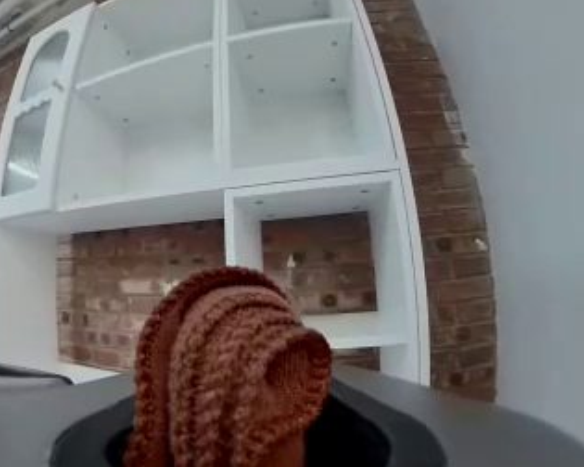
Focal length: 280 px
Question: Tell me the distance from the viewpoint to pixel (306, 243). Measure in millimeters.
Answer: 751 millimeters.

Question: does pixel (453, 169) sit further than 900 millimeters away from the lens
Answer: No.

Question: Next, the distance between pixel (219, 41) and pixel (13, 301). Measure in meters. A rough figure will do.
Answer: 0.90 meters.

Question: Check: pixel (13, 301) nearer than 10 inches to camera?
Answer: No.

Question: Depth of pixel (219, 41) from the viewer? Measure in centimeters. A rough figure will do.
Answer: 50 centimeters.

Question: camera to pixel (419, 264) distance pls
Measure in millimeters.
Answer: 416 millimeters.

